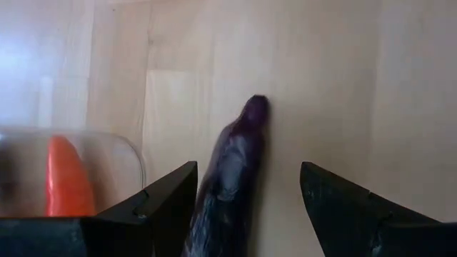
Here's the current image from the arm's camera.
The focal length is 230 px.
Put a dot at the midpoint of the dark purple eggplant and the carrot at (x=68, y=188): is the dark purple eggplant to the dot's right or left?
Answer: Right
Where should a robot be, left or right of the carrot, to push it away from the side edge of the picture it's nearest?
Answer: Left
